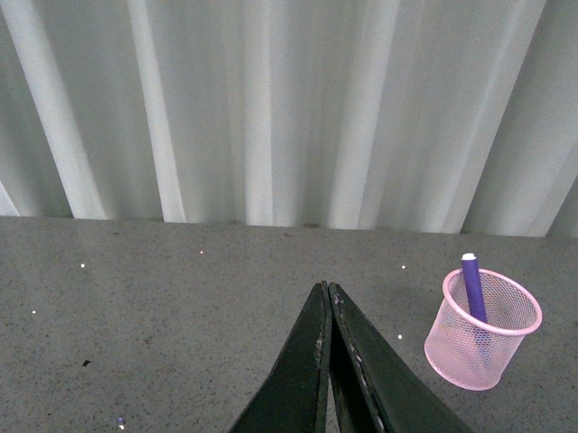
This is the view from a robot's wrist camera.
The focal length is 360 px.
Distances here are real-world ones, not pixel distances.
est. distance the point at (40,76) to the point at (554,307) ... 767 mm
depth gap the point at (307,211) vs the point at (554,307) ... 154 mm
deeper object, the point at (195,368) vs the point at (58,67) ... the point at (58,67)
closest between the point at (94,198) and the point at (40,76) ... the point at (40,76)
viewer distance to the point at (144,50) ... 462 mm
3D dist the point at (195,368) to the point at (144,50) ... 397 mm
